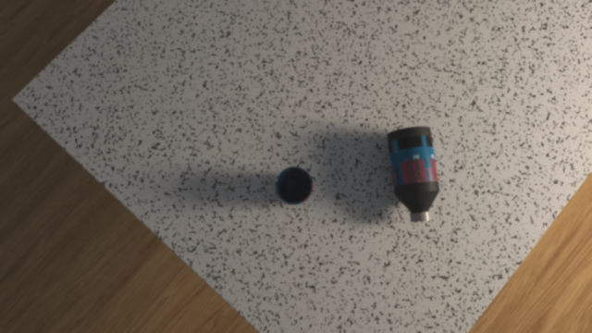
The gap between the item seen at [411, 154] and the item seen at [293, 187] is 0.13 m.
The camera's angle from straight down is 9 deg.
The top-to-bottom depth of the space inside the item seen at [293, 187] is 0.06 m.
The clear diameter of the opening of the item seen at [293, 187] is 0.05 m.
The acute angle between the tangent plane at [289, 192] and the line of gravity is 90 deg.
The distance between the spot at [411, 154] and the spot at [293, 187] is 0.19 m.
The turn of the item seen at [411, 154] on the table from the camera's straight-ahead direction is 9 deg.
